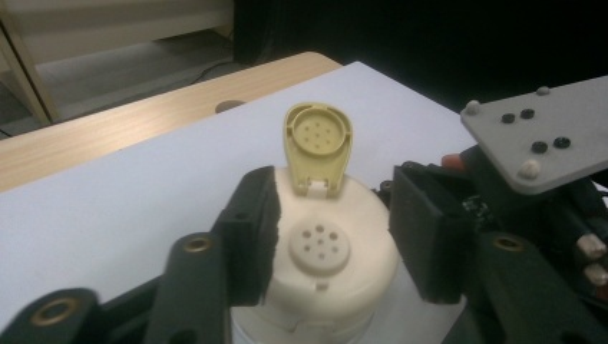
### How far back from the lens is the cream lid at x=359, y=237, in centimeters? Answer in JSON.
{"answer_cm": 13.0}

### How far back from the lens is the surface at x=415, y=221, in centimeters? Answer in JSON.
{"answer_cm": 8.4}

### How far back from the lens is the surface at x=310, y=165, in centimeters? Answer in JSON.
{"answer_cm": 15.2}

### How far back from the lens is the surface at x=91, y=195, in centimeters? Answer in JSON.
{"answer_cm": 26.5}

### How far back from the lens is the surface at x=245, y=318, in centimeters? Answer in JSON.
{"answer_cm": 12.4}

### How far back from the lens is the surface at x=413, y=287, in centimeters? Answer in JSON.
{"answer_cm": 25.0}

